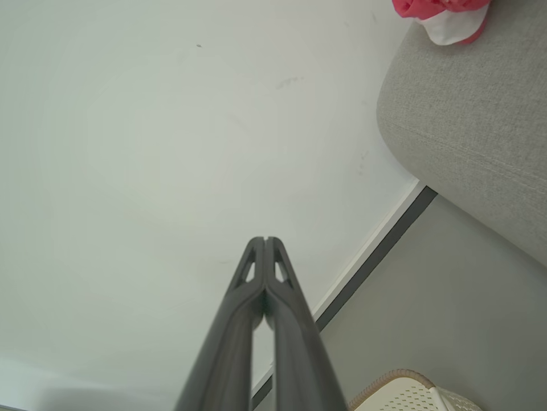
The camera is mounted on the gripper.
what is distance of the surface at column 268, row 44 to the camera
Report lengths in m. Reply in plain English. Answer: The distance between the lens and the surface at column 268, row 44 is 0.490 m.
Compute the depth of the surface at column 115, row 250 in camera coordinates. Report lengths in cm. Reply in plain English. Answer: The surface at column 115, row 250 lies at roughly 62.5 cm from the camera.
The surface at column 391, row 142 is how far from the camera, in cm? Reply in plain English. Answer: The distance from the camera to the surface at column 391, row 142 is 38.4 cm.
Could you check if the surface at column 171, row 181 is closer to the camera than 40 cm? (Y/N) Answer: N
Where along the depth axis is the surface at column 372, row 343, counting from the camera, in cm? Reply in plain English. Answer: The estimated depth of the surface at column 372, row 343 from the camera is 64.7 cm.
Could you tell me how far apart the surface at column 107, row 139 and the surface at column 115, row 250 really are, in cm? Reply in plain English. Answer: Straight-line distance, the surface at column 107, row 139 to the surface at column 115, row 250: 25.4 cm.
